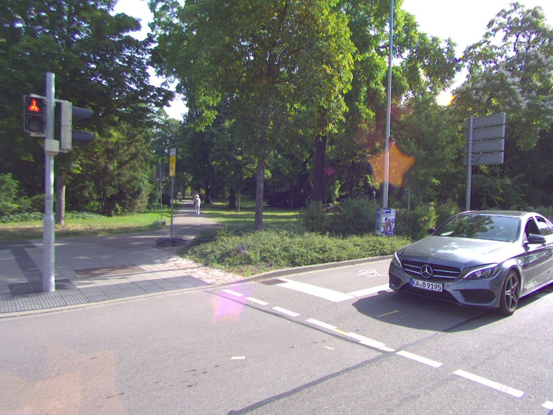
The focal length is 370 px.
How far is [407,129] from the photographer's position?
1617 centimetres

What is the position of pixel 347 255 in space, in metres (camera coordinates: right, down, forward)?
(1.84, 1.19, 9.58)

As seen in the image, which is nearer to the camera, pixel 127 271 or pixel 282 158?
pixel 127 271

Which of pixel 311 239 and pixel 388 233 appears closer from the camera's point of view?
pixel 311 239

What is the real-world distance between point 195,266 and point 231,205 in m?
39.3

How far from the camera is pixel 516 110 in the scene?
17.6 m

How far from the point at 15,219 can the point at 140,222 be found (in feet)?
17.8

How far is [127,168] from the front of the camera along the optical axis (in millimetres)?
22298

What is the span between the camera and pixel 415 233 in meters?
12.7

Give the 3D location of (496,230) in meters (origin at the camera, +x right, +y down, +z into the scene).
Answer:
(4.73, 0.47, 7.85)

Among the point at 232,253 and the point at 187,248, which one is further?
the point at 187,248

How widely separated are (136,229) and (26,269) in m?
8.56

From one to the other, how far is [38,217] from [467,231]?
18.9m

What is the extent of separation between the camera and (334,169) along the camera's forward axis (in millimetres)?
33082

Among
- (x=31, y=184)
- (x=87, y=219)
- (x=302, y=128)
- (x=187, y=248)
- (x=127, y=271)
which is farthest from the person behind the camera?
(x=31, y=184)

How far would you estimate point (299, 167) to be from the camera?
166 ft

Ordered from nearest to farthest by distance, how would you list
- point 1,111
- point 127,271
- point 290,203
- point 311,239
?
point 127,271, point 311,239, point 1,111, point 290,203

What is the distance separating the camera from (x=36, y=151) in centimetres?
2033

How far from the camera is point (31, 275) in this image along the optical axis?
7210mm

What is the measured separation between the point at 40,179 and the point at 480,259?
81.6ft

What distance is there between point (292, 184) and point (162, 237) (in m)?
38.8

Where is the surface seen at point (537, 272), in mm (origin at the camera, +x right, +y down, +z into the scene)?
(4231, 1017, 5904)

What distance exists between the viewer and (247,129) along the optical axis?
11.7 metres
